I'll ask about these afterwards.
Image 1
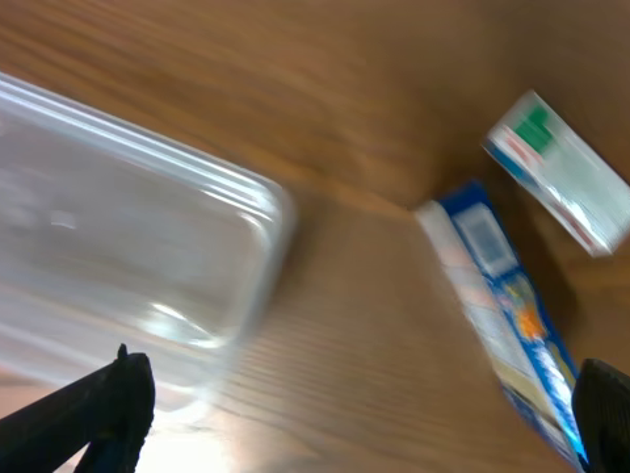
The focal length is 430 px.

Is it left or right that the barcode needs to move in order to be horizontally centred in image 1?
Left
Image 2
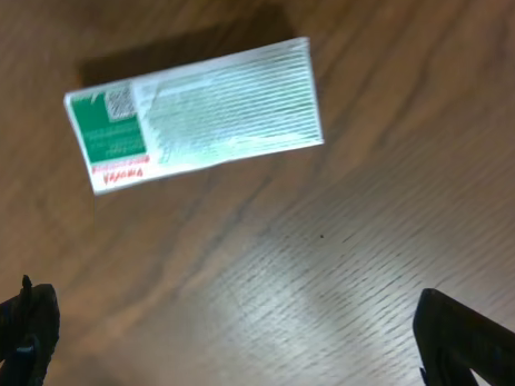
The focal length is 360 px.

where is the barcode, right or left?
Left
